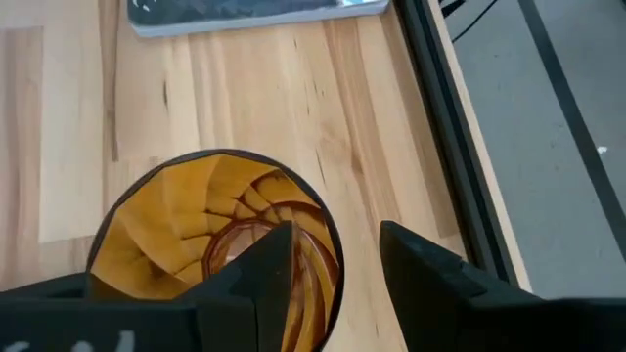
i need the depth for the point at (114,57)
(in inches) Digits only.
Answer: 9.9
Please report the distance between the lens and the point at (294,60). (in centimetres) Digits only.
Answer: 26.1
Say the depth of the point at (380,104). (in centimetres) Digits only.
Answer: 25.6
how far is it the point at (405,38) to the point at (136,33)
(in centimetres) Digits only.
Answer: 22.4
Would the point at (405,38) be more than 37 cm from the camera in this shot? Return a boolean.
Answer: False
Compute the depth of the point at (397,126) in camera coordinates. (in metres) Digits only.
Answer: 0.252
